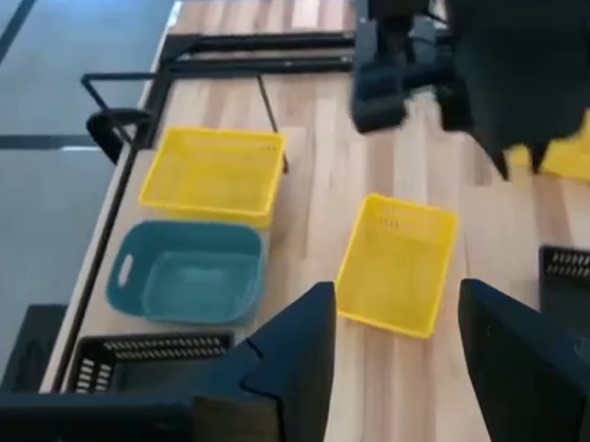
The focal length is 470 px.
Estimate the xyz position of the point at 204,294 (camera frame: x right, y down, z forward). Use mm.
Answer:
(-102, 85, 552)

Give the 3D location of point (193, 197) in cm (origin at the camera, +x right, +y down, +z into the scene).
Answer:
(-12.8, -3.1, 62.0)

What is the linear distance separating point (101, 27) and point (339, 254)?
2.225m

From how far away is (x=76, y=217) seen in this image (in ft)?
5.849

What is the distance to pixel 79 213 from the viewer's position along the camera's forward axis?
1.788m

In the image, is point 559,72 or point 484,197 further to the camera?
point 484,197

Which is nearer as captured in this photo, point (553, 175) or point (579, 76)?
point (579, 76)

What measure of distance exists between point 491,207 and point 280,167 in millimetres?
281

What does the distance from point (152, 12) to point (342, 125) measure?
201.7 centimetres

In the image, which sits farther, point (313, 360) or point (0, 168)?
point (0, 168)

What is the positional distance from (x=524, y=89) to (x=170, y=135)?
49.1 cm

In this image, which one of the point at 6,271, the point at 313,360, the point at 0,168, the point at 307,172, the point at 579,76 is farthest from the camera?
the point at 0,168

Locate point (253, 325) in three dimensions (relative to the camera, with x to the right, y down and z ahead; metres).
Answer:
(-0.045, 0.118, 0.535)

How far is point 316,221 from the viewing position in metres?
0.620

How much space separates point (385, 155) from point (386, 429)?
360 mm

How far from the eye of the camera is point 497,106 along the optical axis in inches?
7.54

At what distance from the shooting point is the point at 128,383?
1.695 feet

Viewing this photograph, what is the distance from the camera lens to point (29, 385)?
87.1 centimetres

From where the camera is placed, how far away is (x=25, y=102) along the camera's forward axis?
84.29 inches

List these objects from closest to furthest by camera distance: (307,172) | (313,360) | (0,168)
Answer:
(313,360)
(307,172)
(0,168)

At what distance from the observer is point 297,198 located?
0.643 metres

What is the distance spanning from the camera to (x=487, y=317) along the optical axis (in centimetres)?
8.3

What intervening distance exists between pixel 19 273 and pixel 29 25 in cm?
139.6
